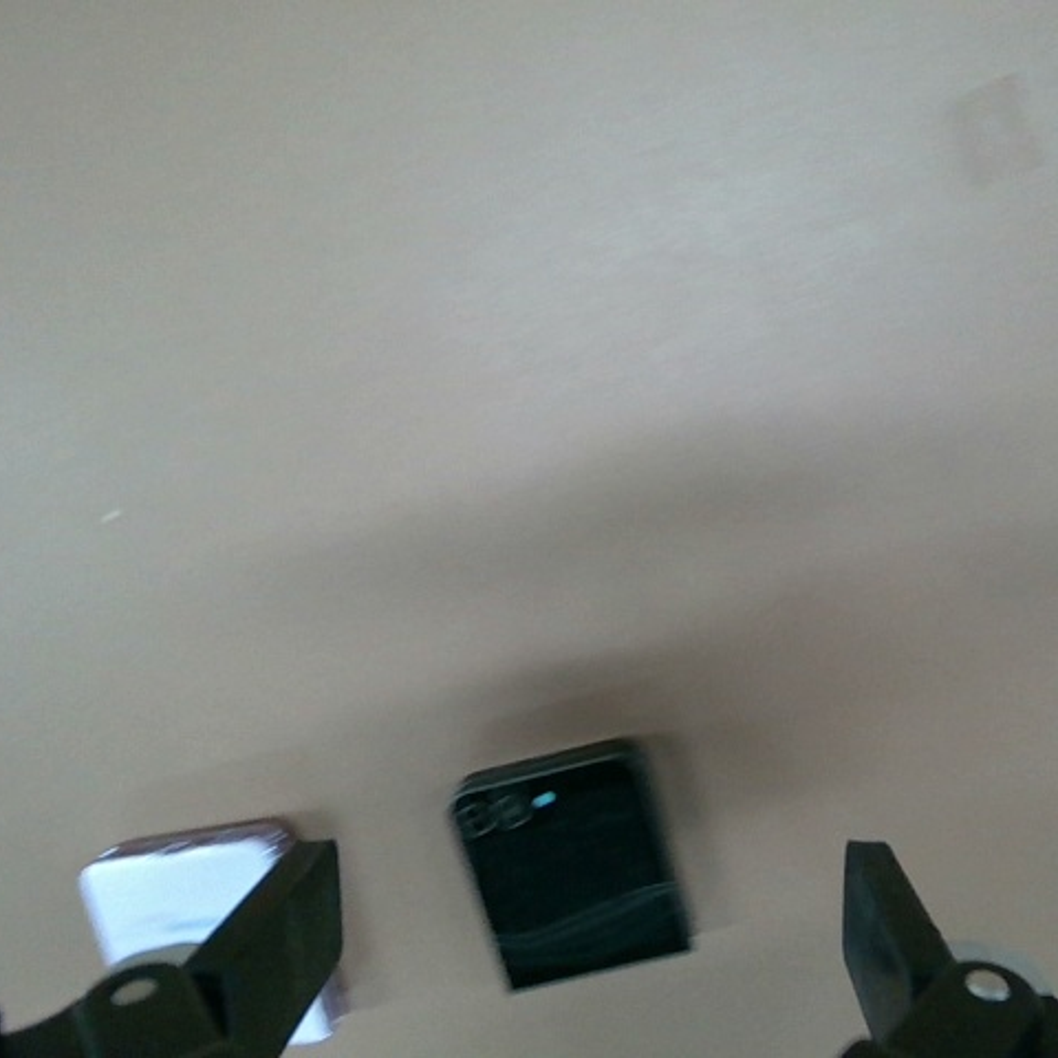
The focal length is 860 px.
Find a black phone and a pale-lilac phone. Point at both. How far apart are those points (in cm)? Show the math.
Black phone: pixel (574, 865), depth ≈ 30.2 cm
Pale-lilac phone: pixel (179, 902), depth ≈ 30.6 cm
Difference in the image plane ≈ 14.4 cm
Depth difference = 30.6 − 30.2 = 0.4 cm
Straight-line distance = √(difference in the image plane² + depth difference²) = √(14.4² + 0.4²) = 14.4 cm
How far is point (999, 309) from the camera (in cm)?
27.8
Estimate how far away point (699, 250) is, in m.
0.276
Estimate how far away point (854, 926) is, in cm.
14.1
